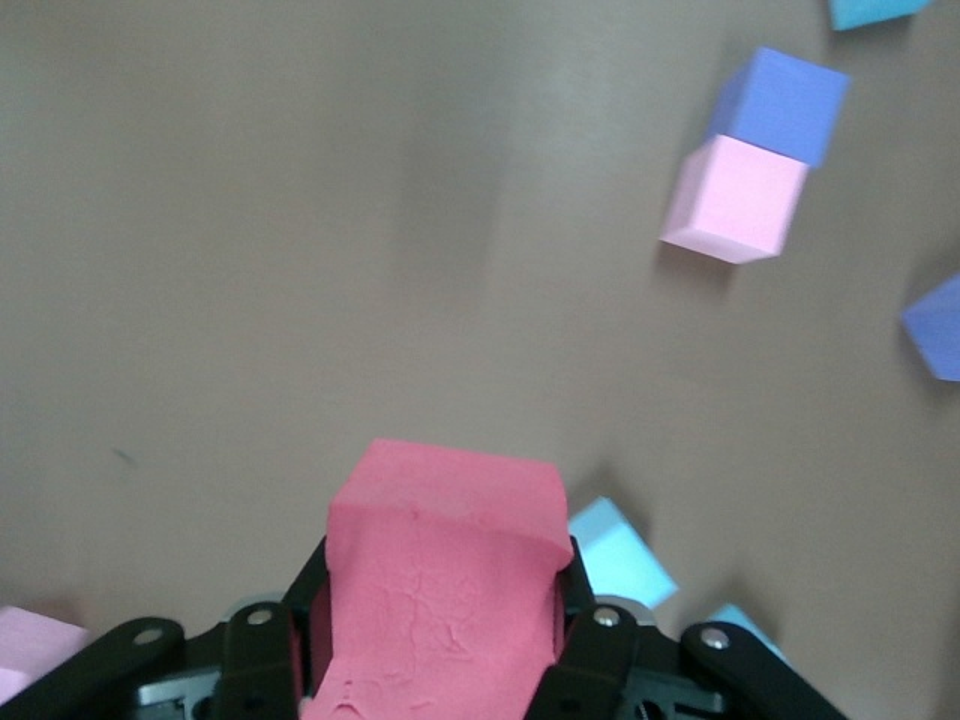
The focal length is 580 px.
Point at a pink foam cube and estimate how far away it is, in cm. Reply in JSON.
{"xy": [38, 644], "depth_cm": 42.6}
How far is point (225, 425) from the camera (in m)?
0.436
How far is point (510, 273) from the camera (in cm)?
43.2
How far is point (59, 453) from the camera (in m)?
0.435
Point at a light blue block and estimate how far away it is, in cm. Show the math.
Position in the image: (621, 566)
Endpoints: (577, 514), (651, 608)
Apparent size = √((651 - 577)² + (608 - 514)²) = 120 px
True size ≈ 8.2 cm
Depth = focal length × true size / apparent size = 580 × 8.2 / 120 = 39.6 cm
